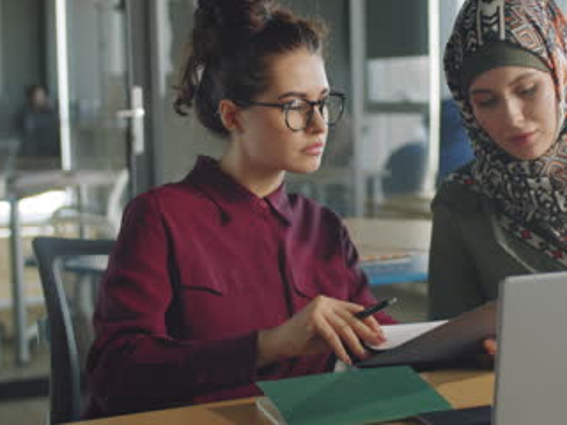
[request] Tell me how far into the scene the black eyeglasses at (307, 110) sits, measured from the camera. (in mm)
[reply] 2517 mm
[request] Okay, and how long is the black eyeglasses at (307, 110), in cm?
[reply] 16.0 cm
